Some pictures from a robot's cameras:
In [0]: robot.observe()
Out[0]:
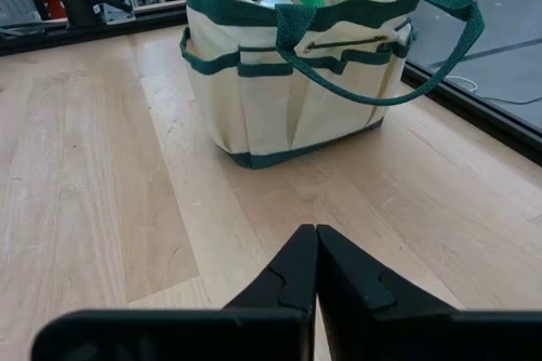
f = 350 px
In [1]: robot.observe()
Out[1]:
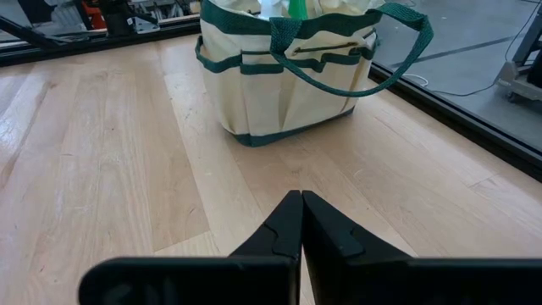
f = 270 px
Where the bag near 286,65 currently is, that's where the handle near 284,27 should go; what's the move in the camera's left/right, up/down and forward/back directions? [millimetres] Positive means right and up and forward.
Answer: [2, -28, 6]
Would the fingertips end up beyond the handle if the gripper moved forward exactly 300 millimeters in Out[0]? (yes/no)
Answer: Yes
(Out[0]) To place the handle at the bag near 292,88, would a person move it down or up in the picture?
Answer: down
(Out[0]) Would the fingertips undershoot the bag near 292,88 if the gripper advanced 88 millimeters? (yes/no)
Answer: Yes
